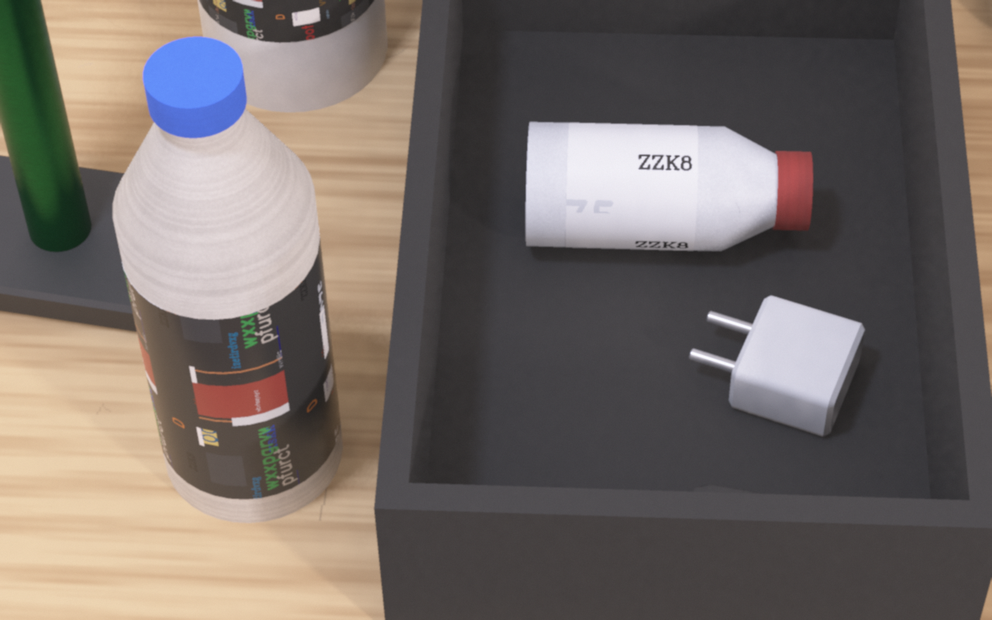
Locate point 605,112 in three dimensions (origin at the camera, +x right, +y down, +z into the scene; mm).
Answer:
(44, -80, 965)

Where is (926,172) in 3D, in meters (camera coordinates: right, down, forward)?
(0.159, -0.051, 0.879)

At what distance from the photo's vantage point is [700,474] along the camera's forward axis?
853 mm

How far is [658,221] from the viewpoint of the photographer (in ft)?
2.913

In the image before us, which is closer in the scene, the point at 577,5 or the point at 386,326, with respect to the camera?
the point at 386,326

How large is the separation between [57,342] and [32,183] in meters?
0.063

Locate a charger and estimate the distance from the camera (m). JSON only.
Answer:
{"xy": [790, 363], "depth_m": 0.855}

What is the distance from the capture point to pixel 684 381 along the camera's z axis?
34.60 inches

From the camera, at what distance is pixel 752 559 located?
772mm

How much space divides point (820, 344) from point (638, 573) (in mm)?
129

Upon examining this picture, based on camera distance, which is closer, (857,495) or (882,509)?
(882,509)

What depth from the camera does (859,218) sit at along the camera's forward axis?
0.927 meters

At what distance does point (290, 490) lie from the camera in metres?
0.837

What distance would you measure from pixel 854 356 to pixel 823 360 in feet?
0.043

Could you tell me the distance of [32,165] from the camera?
0.868 m

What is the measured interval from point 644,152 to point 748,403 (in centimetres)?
10.2

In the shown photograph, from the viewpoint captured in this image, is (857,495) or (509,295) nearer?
(857,495)

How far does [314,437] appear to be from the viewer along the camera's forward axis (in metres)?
0.827
